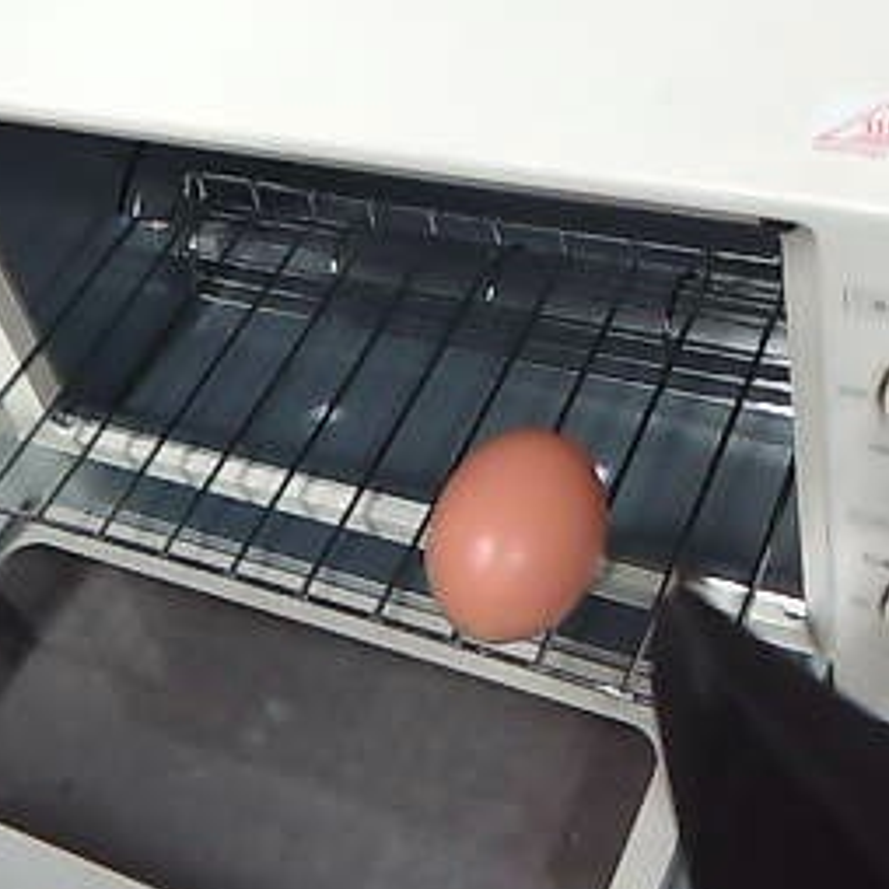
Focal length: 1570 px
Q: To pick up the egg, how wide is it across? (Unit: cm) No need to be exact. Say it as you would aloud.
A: Five centimetres.
